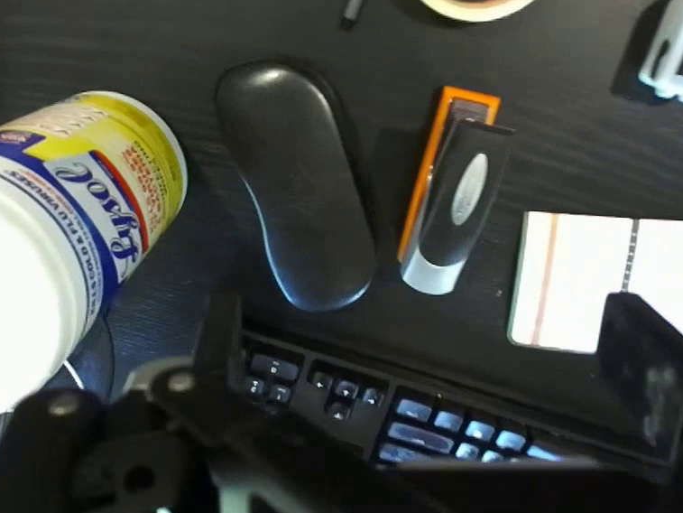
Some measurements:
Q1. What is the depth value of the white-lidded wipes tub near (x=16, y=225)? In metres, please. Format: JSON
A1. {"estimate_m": 0.251}

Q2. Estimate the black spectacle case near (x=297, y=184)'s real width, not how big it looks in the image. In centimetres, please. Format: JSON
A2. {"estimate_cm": 6.6}

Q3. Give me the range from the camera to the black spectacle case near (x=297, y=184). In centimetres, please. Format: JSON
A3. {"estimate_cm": 40.1}

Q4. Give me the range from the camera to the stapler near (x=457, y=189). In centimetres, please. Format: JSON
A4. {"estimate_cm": 35.7}

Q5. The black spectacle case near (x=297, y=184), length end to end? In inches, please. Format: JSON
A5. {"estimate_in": 6.3}

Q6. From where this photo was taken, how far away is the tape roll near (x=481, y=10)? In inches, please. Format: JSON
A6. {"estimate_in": 14.7}

